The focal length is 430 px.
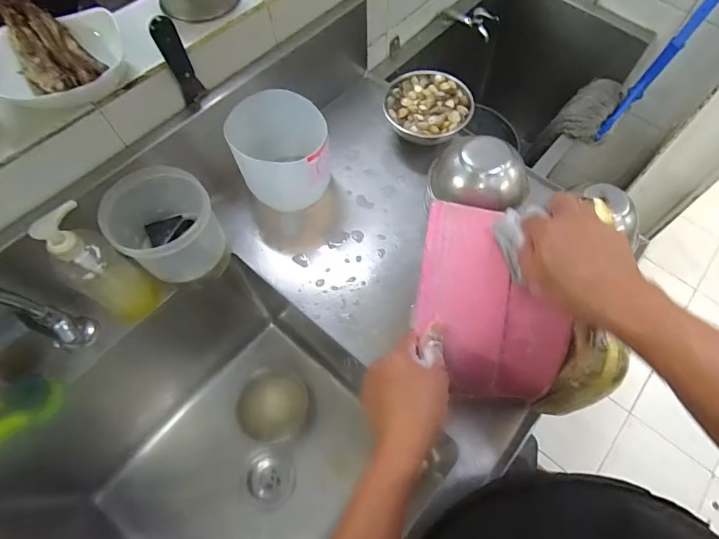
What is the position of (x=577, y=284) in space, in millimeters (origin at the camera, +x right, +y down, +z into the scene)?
(195, 14, 370)

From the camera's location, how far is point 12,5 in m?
0.585

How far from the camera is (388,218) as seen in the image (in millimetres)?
791

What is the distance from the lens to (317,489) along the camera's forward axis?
0.927 m

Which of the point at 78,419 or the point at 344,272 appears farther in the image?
the point at 78,419

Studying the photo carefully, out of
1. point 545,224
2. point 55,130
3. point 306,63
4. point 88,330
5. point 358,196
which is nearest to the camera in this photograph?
point 545,224

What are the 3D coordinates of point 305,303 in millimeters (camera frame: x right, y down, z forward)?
(-86, 56, 717)

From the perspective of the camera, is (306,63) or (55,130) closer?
(55,130)

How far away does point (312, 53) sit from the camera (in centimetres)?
90.6

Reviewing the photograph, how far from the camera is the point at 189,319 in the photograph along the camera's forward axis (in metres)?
1.008

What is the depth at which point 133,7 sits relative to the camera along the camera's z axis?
0.639 metres

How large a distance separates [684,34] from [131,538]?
1.581 meters

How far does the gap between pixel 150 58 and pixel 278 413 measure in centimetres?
70.8

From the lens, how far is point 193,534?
89.1cm

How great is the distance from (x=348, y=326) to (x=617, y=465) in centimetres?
104.7

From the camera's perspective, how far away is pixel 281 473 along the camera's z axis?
3.088 feet

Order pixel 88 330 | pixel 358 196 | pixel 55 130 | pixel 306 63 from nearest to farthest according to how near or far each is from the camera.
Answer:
1. pixel 55 130
2. pixel 88 330
3. pixel 358 196
4. pixel 306 63

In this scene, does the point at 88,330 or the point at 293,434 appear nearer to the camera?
the point at 88,330

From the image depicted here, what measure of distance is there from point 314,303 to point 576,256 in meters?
0.441

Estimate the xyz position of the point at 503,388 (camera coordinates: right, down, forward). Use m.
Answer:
(0.171, 0.140, 0.495)

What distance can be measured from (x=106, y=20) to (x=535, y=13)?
48.09 inches

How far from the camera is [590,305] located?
36.1cm

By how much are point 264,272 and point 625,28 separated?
114.8 centimetres
